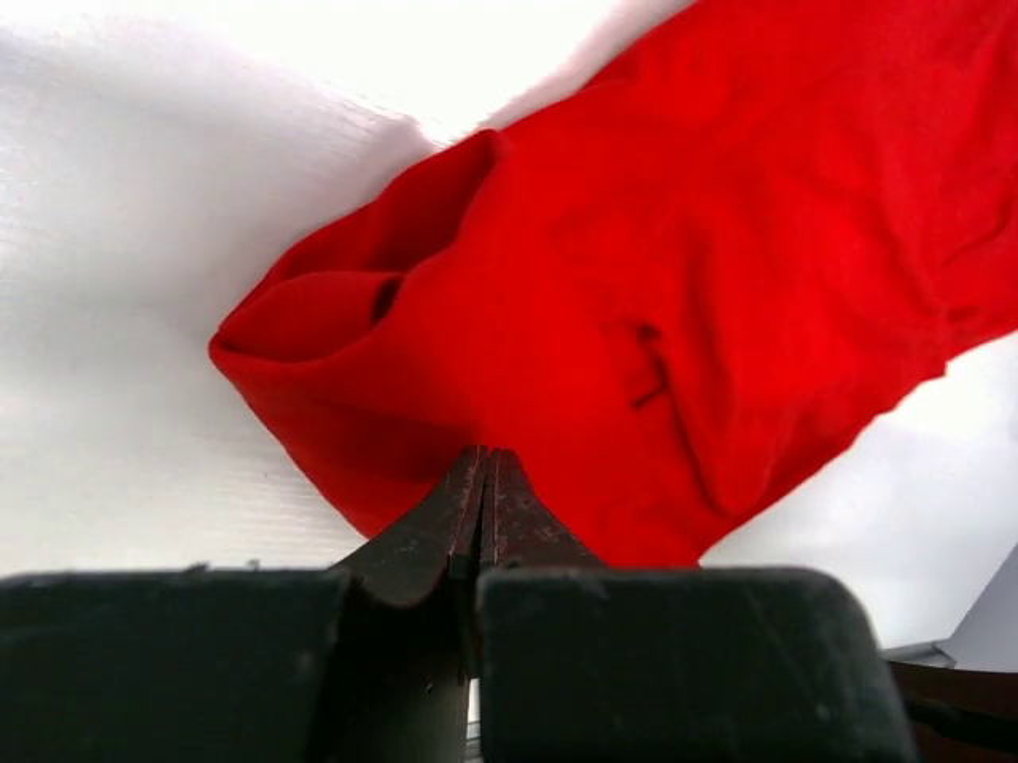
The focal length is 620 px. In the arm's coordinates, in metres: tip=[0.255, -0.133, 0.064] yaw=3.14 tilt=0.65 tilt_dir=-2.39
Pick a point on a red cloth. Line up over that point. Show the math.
Red cloth: at (662, 286)
Spot straight below the gripper: (470, 439)
Gap right in the image ≈ 0.090 m
Gap up in the image ≈ 0.017 m
Image right, in the arm's axes = (cos(yaw), sin(yaw)) = (cos(3.14), sin(3.14)) = (-1.000, 0.002)
Image up, in the arm's axes = (-sin(yaw), cos(yaw)) = (-0.002, -1.000)
Move = gap right · image right + gap up · image up = 0.090 · (-1.000, 0.002) + 0.017 · (-0.002, -1.000) = (-0.090, -0.017) m
New position = tip + move = (0.255, -0.133) + (-0.090, -0.017) = (0.165, -0.150) m
Distance to move = √((-0.090)² + (-0.017)²) = 0.092 m
Lined up already (within 0.02 m)? 0.092 ≥ 0.02, so no
